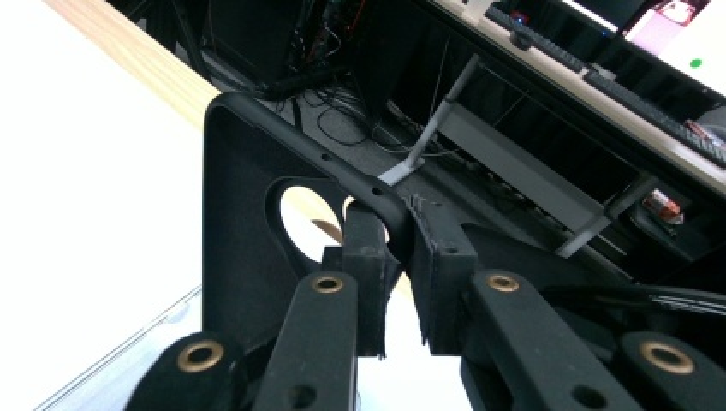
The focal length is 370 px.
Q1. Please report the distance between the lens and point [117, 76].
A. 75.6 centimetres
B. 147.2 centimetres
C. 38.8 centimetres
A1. C.

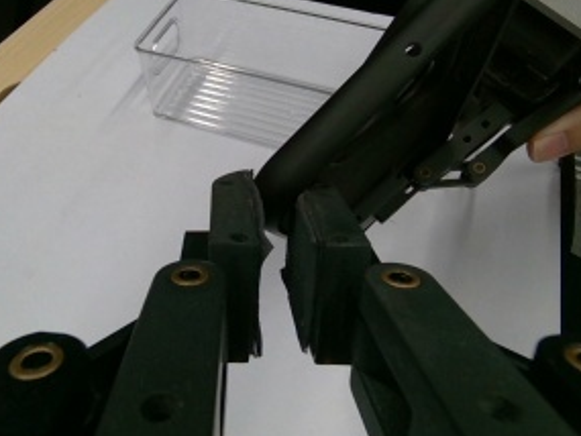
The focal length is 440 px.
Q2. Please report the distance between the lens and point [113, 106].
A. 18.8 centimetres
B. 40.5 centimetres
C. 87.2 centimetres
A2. B.

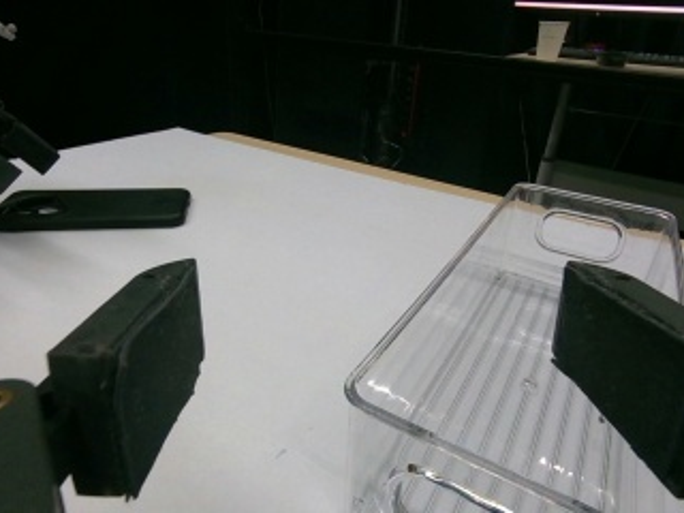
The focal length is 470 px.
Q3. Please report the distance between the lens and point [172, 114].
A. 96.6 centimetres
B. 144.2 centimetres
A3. B.

